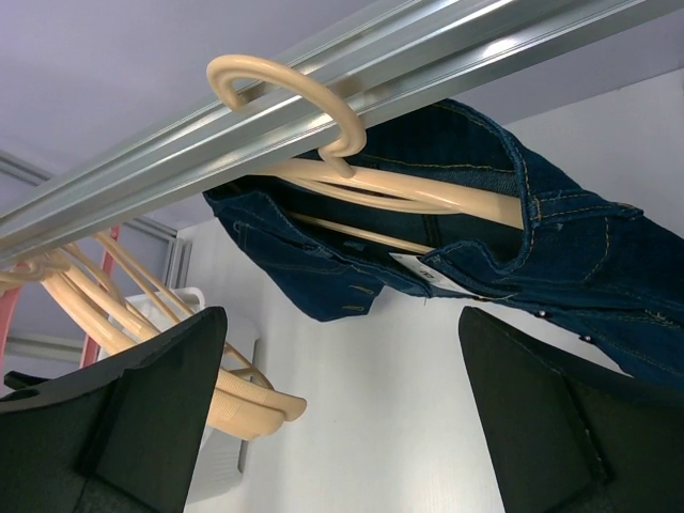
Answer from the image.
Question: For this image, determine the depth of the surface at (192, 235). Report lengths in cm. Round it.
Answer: 104

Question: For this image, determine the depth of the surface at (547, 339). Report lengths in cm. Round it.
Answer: 54

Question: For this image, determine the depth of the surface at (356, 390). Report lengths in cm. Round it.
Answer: 66

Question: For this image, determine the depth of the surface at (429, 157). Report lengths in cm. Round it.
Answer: 22

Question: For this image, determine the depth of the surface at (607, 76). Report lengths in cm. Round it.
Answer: 58

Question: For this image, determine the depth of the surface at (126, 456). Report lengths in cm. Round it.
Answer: 8

